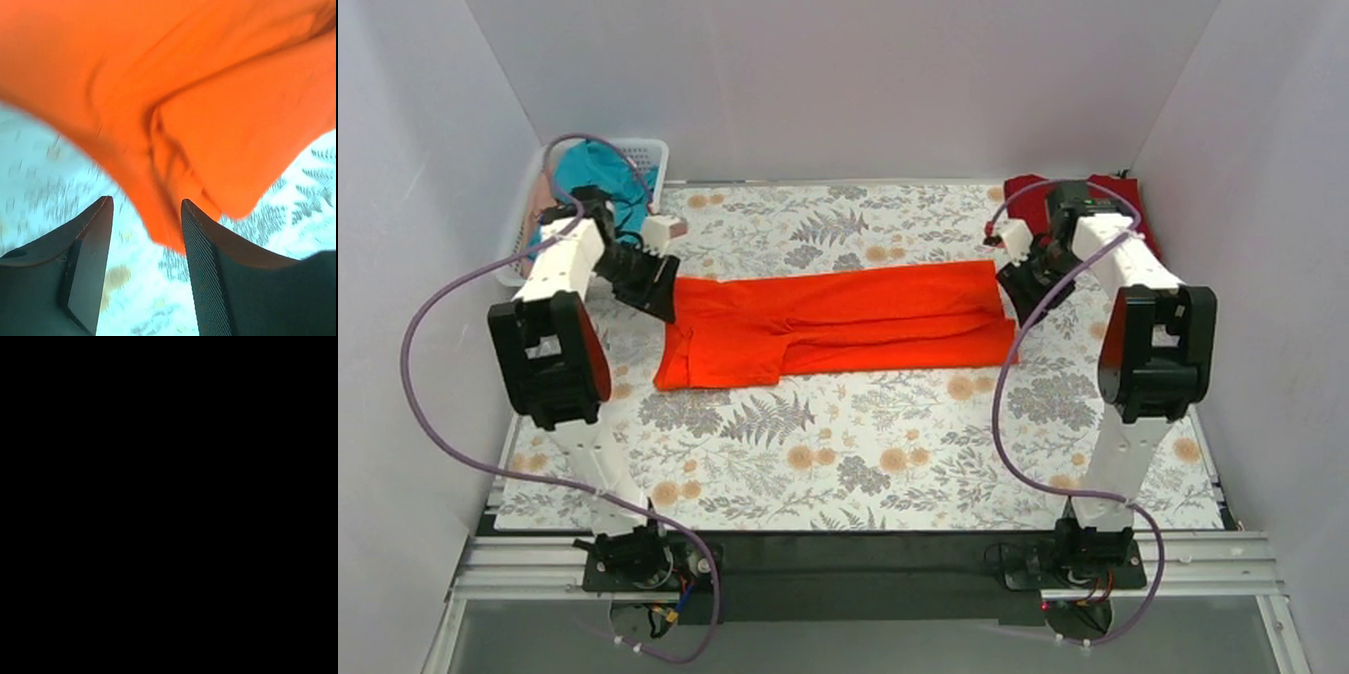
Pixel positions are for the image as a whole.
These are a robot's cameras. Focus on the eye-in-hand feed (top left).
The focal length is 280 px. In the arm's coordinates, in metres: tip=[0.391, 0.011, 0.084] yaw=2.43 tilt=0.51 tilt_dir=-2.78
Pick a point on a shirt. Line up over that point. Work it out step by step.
Shirt: pixel (209, 105)
Spot straight below the gripper: (125, 163)
Gap right in the image ≈ 0.058 m
Gap up in the image ≈ 0.040 m
Image right, in the arm's axes = (cos(yaw), sin(yaw)) = (cos(2.43), sin(2.43)) = (-0.757, 0.653)
Image up, in the arm's axes = (-sin(yaw), cos(yaw)) = (-0.653, -0.757)
Move = gap right · image right + gap up · image up = 0.058 · (-0.757, 0.653) + 0.040 · (-0.653, -0.757) = (-0.070, 0.008) m
Goal = tip + move = (0.391, 0.011) + (-0.070, 0.008) = (0.321, 0.019) m
Length of the move = √((-0.070)² + 0.008²) = 0.070 m
Lined up to begin with (within 0.02 m)? 0.070 ≥ 0.02, so no
